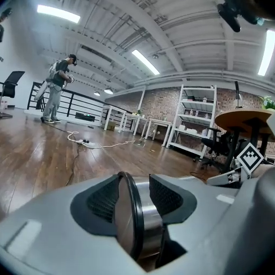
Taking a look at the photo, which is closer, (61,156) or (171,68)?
(61,156)

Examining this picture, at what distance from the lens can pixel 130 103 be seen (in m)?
4.715

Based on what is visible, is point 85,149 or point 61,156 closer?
point 61,156

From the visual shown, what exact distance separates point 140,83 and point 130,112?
1.703 meters

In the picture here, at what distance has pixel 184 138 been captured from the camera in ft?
8.365

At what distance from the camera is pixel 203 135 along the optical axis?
177.3 cm

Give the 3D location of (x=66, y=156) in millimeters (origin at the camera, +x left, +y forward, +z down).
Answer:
(558, 503, 150)

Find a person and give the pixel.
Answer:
(59, 86)

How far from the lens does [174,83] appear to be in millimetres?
2891

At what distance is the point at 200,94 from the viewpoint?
1.990 m

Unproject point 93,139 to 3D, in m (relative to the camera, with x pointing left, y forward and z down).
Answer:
(0.666, 1.139, 0.031)

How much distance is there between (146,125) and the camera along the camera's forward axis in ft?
11.662

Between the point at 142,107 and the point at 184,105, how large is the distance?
6.990 ft

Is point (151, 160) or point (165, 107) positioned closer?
point (151, 160)

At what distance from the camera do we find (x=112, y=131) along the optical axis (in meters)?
2.512

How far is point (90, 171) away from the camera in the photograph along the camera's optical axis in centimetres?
46.3

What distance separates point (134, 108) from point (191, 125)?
3012 millimetres

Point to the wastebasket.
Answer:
(142,220)

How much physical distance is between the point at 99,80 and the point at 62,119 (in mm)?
4645
